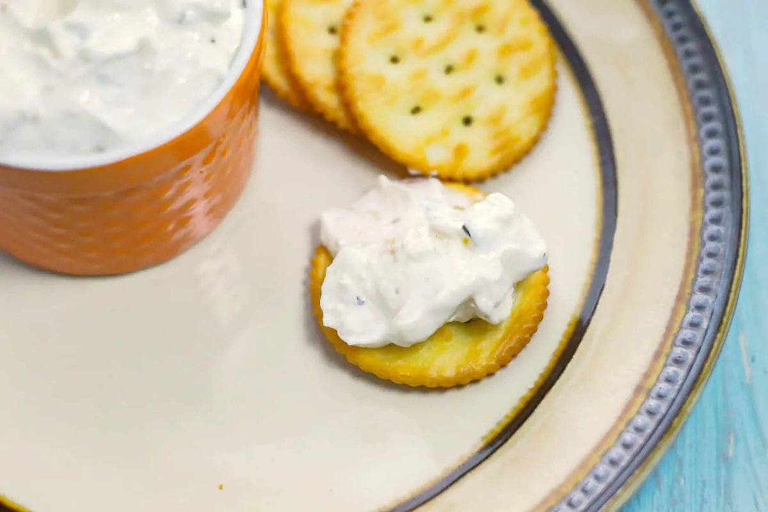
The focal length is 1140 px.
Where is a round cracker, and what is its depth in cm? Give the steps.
Location: (449, 340)
Opposite edges: (329, 340), (537, 328)
Span in the image = √((537 − 329)² + (340 − 328)²) = 208 px
Actual span ≈ 4.2 cm
Distance = focal length × actual span ÷ span in the image = 1140 × 4.2 ÷ 208 = 23.0 cm
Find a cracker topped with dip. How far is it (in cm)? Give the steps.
Location: (429, 282)
Opposite edges: (310, 276), (546, 287)
Span in the image = √((546 − 310)² + (287 − 276)²) = 236 px
Actual span ≈ 4.8 cm
Distance = focal length × actual span ÷ span in the image = 1140 × 4.8 ÷ 236 = 23.2 cm
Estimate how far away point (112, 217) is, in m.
0.212
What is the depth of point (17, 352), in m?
0.229
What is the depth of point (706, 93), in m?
0.248
